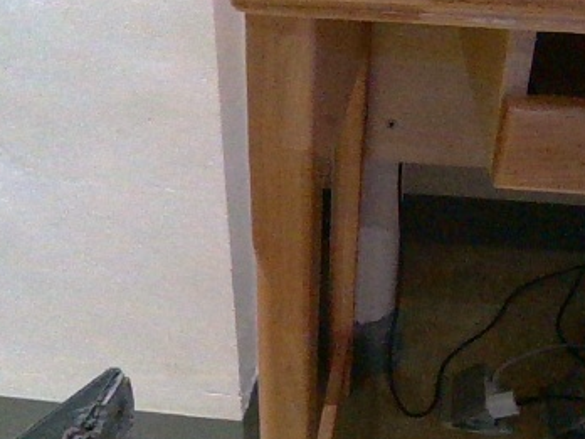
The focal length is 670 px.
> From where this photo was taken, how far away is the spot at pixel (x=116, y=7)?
0.638 meters
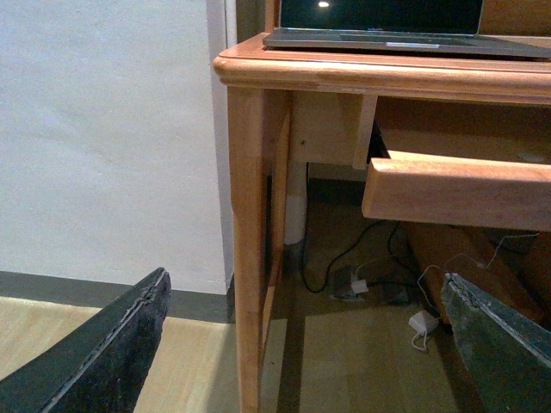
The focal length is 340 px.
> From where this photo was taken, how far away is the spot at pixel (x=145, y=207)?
0.761 meters
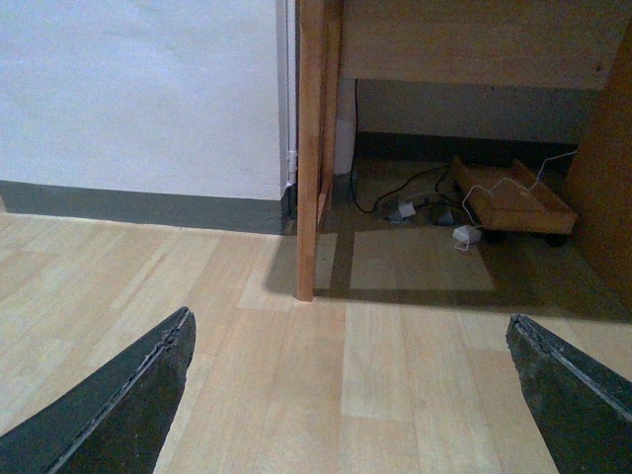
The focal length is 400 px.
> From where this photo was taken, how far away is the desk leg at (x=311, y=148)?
0.704 meters
